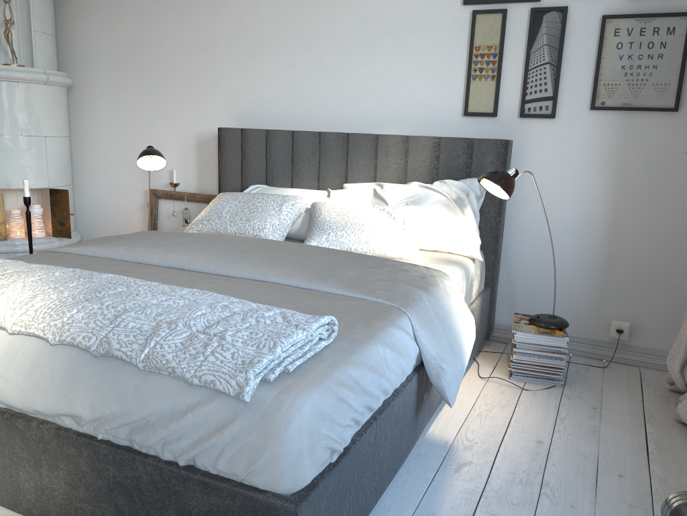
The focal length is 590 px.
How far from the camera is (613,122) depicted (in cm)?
278

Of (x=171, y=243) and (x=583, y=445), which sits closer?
(x=583, y=445)

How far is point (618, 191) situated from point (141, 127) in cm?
291

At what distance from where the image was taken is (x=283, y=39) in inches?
133

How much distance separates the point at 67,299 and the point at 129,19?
114 inches

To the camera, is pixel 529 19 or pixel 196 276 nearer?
pixel 196 276

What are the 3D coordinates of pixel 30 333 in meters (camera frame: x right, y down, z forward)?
(-0.76, 0.16, 1.45)

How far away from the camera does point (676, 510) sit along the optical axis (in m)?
1.61

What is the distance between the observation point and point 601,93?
109 inches

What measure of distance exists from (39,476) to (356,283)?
1038 mm

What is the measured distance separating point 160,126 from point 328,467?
3.09m

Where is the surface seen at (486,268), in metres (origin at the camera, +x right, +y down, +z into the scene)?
(0.72, 0.00, 2.98)

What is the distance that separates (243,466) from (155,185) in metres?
3.07

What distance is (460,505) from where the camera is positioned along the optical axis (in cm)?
174

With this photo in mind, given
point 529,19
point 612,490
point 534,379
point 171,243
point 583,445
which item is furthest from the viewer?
point 529,19

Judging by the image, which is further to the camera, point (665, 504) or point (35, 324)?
point (665, 504)

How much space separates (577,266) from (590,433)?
3.32ft

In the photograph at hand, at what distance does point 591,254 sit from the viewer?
2.93 meters

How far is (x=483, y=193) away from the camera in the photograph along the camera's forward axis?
288 cm

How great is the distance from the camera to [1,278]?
1691 mm

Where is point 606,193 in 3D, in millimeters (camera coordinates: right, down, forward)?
(1260, -362, 2846)

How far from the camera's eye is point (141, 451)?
1360 millimetres

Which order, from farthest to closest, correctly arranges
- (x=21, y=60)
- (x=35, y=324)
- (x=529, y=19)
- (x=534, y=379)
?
(x=21, y=60)
(x=529, y=19)
(x=534, y=379)
(x=35, y=324)
